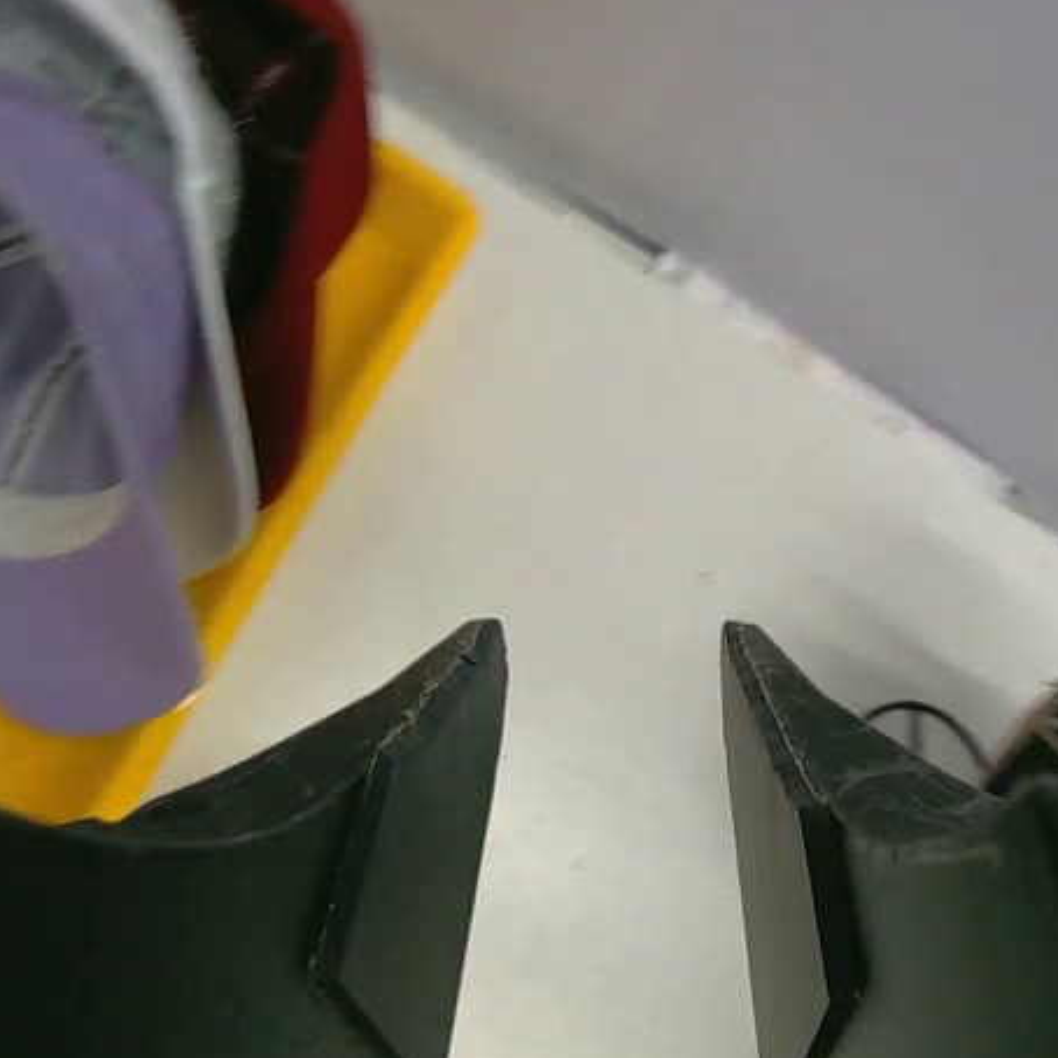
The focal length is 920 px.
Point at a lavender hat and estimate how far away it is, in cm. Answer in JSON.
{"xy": [38, 448], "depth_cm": 38.7}
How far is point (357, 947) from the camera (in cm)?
8.5
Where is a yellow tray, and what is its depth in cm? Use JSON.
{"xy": [378, 292], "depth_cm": 47.8}
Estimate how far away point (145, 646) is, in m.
0.34
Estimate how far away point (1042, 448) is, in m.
0.67
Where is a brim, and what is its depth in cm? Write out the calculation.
Location: (52, 635)
Edge pixels: (49, 560), (82, 732)
Size in the image = sqrt((82 - 49)^2 + (732 - 560)^2) = 175 px
Real size ≈ 6.9 cm
Depth = focal length * real size / size in the image = 920 * 6.9 / 175 = 36.3 cm
